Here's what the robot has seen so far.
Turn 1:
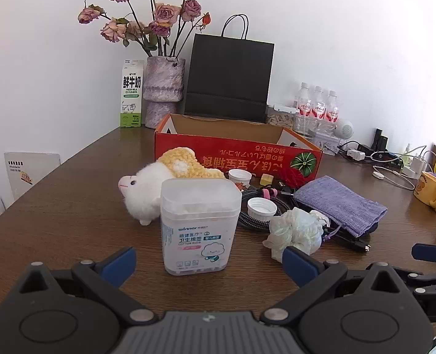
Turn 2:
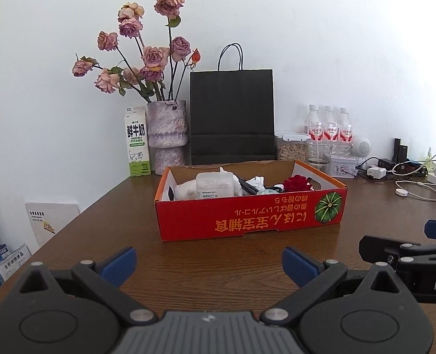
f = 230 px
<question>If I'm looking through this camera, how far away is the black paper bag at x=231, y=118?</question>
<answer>26.7 inches.</answer>
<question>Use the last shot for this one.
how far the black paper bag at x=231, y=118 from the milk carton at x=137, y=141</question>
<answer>12.5 inches.</answer>
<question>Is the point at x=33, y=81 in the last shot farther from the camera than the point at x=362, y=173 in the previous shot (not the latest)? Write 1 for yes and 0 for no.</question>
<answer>1</answer>
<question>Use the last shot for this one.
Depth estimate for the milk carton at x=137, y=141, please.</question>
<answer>28.5 inches.</answer>
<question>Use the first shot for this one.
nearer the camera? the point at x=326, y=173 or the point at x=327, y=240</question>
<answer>The point at x=327, y=240.</answer>
